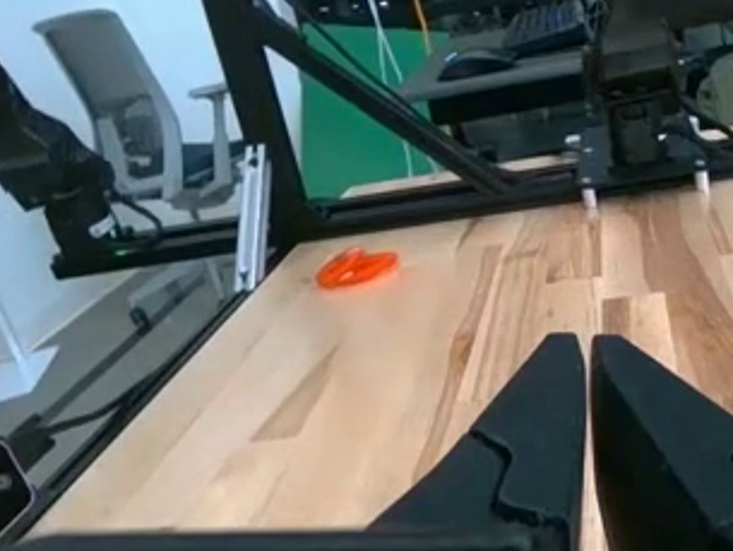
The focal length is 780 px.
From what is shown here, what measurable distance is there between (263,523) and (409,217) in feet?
1.415

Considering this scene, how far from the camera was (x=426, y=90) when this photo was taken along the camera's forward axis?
1123mm

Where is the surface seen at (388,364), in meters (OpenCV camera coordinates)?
(0.017, 0.060, 0.538)

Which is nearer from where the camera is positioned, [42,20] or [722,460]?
[722,460]

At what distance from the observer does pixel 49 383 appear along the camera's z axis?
2714 mm

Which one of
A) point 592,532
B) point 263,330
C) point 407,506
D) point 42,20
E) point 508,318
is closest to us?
point 407,506

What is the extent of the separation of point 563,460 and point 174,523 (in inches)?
15.94

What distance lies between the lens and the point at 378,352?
557mm

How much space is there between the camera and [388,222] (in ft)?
2.648

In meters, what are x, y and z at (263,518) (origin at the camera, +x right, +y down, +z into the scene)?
(-0.050, 0.123, 0.420)

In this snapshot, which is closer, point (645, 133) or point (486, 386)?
point (486, 386)

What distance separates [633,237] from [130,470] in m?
0.405

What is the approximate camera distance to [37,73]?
9.868 feet

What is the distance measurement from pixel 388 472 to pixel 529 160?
504 mm

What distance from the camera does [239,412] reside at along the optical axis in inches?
20.98

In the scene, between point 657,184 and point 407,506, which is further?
point 657,184

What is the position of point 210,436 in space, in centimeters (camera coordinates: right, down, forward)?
(-9.4, 9.9, 51.6)

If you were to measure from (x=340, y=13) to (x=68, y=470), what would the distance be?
3.436m

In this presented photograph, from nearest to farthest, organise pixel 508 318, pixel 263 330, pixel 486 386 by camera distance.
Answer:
pixel 486 386 → pixel 508 318 → pixel 263 330

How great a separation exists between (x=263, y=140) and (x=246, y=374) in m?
0.283

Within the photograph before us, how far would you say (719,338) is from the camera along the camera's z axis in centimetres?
44.5

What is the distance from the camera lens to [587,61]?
27.81 inches

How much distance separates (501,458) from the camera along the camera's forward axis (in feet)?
0.229
